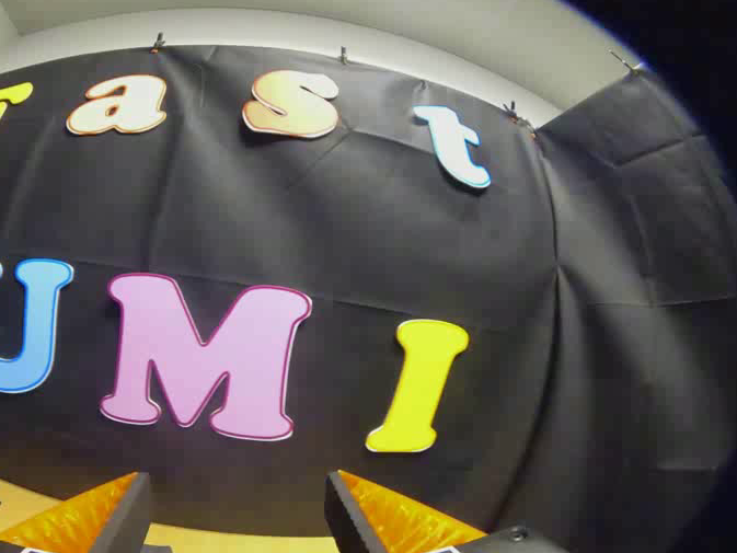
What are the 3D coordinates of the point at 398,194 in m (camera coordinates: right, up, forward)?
(0.072, 0.194, 0.732)

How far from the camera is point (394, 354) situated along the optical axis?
2.210 feet

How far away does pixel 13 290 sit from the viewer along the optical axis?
408 mm

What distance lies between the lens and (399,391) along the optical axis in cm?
66.8

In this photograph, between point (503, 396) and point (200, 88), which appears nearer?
point (200, 88)

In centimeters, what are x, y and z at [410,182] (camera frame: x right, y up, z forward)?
(10.3, 23.1, 75.1)

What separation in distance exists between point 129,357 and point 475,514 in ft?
3.135

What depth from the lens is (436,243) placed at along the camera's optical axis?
74.4 cm

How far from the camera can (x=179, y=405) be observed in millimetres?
511

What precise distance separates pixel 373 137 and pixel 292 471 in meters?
0.814

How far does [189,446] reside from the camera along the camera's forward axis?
20.25 inches

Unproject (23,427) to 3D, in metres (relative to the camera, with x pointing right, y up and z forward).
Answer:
(-0.665, -0.337, 0.381)

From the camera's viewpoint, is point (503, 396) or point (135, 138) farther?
point (503, 396)

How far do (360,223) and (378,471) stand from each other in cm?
57.3

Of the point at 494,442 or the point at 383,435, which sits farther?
the point at 494,442

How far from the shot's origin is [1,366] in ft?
1.215

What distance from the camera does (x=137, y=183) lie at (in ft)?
1.774

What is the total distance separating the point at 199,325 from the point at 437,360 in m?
0.474

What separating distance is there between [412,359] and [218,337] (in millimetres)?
376

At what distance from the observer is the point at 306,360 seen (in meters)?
0.606

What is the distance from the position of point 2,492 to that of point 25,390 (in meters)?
0.361
